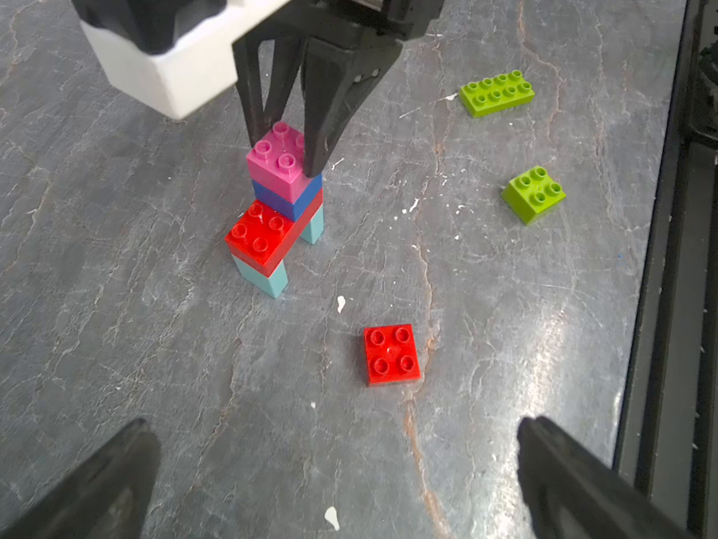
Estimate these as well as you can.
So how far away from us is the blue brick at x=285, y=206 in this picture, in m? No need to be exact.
approximately 0.23 m

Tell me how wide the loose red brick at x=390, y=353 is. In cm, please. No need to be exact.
approximately 3 cm

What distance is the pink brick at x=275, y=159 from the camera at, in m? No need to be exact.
approximately 0.22 m

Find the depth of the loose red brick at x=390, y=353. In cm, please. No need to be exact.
approximately 24 cm

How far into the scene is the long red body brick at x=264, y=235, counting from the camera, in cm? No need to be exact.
approximately 24 cm

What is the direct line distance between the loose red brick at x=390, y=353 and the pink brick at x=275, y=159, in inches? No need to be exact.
approximately 5 in

